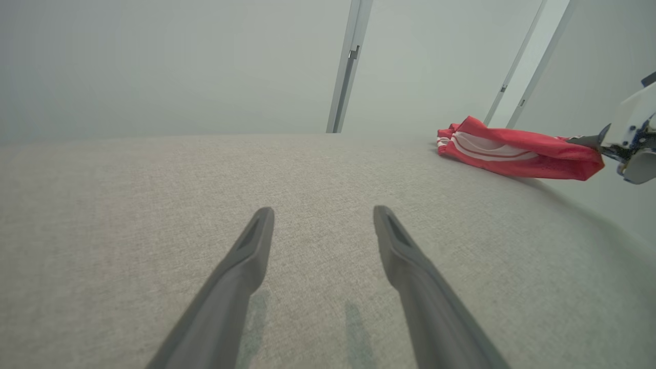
the garment at x=513, y=153 z distance from camera: 34.7 centimeters.
farther one between the point at x=122, y=329 and the point at x=468, y=69: The point at x=468, y=69.
which nearer the point at x=374, y=75 or the point at x=125, y=264: The point at x=125, y=264.
the point at x=538, y=244 z-depth: 22.3 centimeters.
